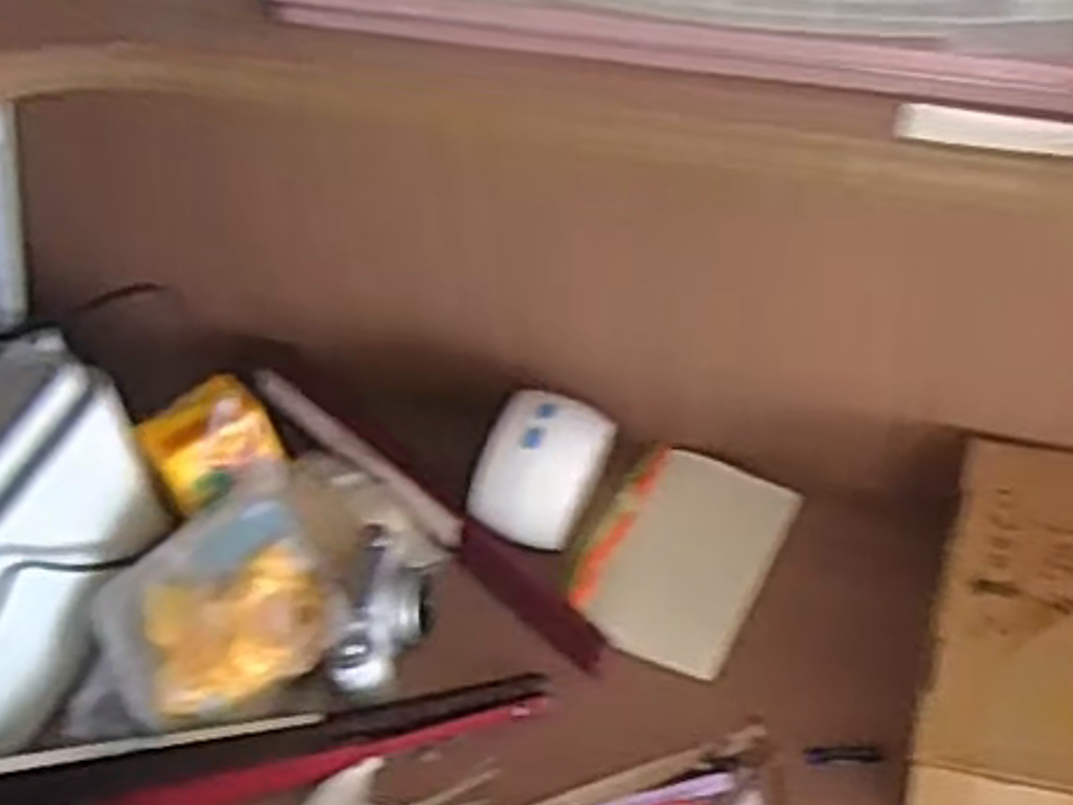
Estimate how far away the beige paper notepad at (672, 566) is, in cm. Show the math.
Endpoints: (722, 461), (626, 657)
True size: about 13.8 cm
Apparent size = sqrt((722 - 626)^2 + (657 - 461)^2) = 218 px
Focal length: about 1400 px
Distance = focal length * true size / apparent size = 1400 * 13.8 / 218 = 88.6 cm
